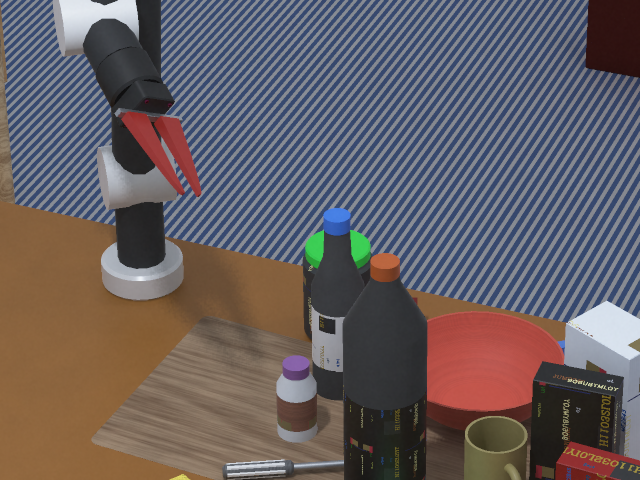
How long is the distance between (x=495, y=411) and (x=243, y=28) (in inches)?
117.12

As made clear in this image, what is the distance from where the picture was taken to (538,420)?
2783 millimetres

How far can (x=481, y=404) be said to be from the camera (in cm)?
302.0

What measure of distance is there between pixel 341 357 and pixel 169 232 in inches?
83.66

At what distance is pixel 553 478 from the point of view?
2816mm

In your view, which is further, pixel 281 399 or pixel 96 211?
pixel 96 211

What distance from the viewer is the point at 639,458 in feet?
9.43

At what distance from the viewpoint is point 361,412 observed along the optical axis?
2.77 metres

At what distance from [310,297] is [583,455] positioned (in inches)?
20.49

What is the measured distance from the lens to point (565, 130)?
5406 millimetres

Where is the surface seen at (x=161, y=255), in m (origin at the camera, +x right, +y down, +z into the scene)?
(-0.191, 0.019, 3.216)

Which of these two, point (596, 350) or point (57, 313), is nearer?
point (596, 350)

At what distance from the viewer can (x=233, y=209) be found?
516.8 cm

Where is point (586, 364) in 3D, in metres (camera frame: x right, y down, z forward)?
(0.284, 0.133, 2.842)

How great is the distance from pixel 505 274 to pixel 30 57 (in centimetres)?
129.2

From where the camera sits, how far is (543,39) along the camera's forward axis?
18.803 ft

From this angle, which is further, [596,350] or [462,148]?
[462,148]
